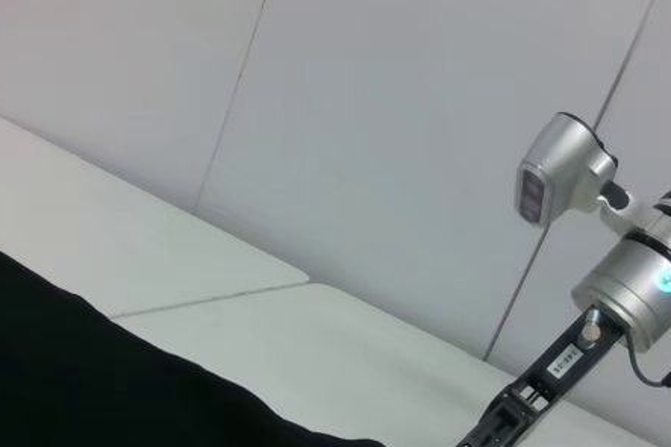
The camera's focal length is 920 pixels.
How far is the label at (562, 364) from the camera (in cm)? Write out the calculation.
Actual span: about 2.0 cm
Edges: (552, 375), (577, 349)
Span in the image = sqrt((577 - 552)^2 + (375 - 349)^2) = 36 px
Distance from the camera = focal length * actual span / span in the image = 920 * 2.0 / 36 = 51.1 cm
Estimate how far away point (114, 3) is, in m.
1.016
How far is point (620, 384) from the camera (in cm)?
84.1
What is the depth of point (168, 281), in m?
0.778
